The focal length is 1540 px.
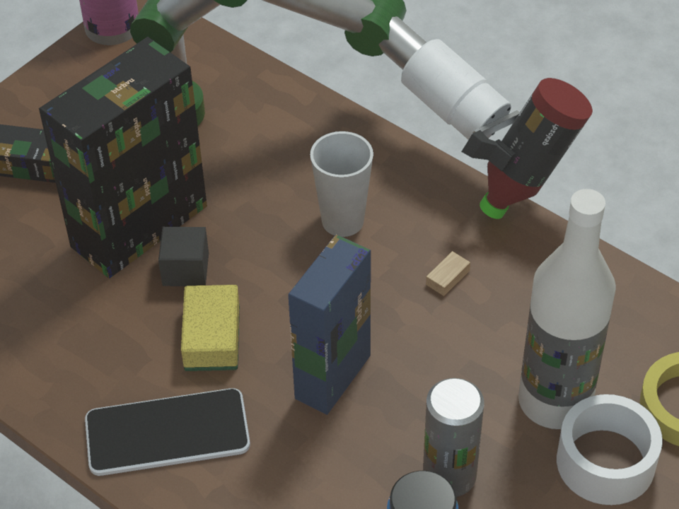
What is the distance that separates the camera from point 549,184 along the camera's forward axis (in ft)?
9.737

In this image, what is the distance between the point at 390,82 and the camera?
10.351 feet

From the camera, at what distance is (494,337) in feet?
5.329

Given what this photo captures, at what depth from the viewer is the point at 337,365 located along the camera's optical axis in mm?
1528

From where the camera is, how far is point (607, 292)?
1410 millimetres

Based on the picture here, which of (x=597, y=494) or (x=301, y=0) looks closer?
(x=597, y=494)

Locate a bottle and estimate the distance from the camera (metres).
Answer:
(536,143), 1.628 metres

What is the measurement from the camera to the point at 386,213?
173.9 cm

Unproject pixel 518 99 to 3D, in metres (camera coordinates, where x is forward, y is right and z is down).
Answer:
(3.118, 0.364, -0.315)

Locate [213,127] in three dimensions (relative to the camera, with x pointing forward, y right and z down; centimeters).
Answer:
(183.0, -14.9, -15.1)

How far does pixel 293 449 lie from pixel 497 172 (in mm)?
381

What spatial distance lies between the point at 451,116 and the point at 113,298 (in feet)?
1.373

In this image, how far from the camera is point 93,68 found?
1.898 metres

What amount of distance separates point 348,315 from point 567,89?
14.26 inches

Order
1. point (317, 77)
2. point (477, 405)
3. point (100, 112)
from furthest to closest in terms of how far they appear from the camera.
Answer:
point (317, 77)
point (100, 112)
point (477, 405)

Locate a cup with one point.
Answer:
(341, 189)

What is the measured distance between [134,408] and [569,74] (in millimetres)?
1816

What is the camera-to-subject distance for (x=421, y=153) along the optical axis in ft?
5.897

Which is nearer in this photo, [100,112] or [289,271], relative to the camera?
[100,112]
